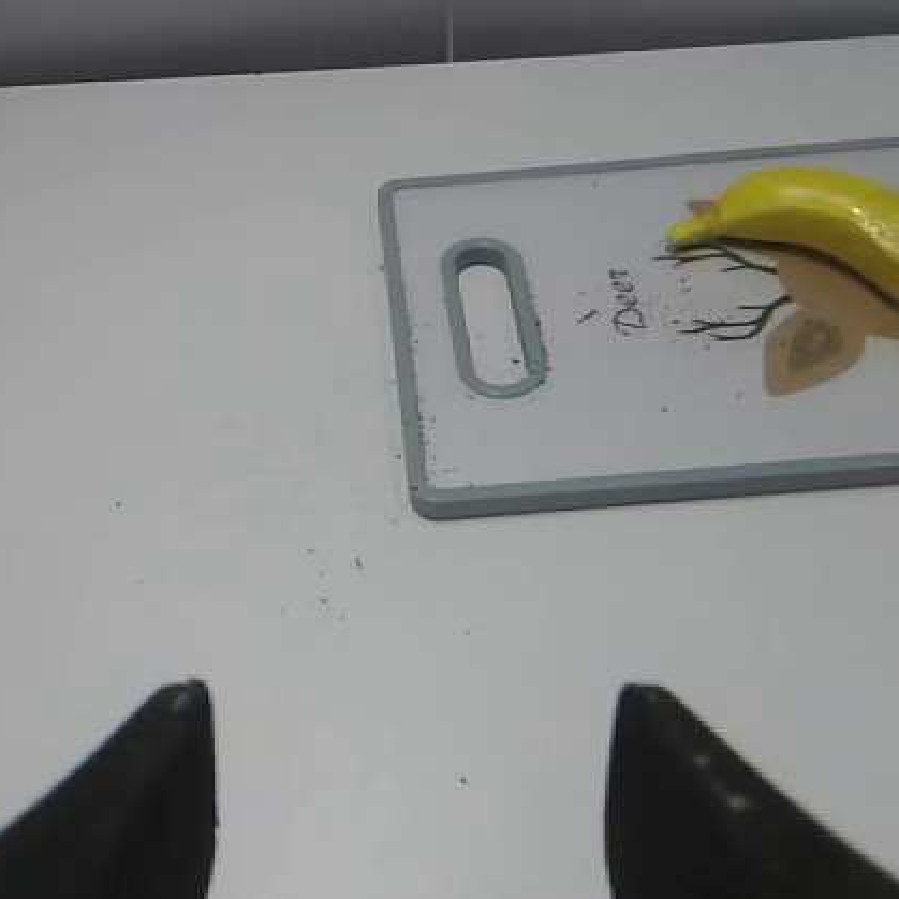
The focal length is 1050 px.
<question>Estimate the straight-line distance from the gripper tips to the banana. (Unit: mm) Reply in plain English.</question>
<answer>Roughly 441 millimetres.</answer>
